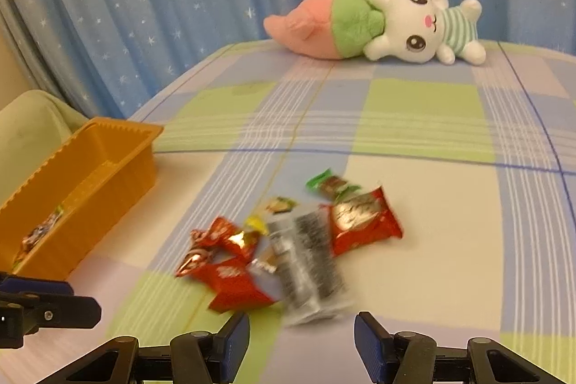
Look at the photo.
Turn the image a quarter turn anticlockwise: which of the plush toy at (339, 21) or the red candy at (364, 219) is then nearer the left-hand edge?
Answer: the plush toy
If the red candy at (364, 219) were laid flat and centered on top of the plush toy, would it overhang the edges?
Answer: no
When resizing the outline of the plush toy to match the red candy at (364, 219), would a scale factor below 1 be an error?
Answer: no
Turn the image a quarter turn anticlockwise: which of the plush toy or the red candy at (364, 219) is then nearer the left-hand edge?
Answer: the plush toy
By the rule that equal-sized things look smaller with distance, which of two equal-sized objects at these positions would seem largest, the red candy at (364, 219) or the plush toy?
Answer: the red candy
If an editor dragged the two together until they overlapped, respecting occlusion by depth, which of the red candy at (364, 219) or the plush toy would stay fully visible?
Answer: the red candy
